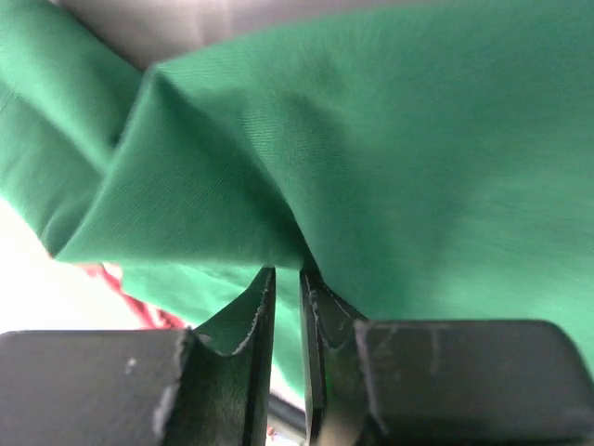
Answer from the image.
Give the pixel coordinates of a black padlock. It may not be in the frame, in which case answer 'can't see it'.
can't see it

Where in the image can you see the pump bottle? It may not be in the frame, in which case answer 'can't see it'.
can't see it

Left or right: where is the dark green t-shirt at pixel 418,139 relative to the jaws? Tell me briefly. It may not be in the frame, in which case answer 'can't see it'.
Going by the photo, right.

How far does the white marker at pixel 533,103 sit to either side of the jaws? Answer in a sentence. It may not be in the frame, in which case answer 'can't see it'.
can't see it

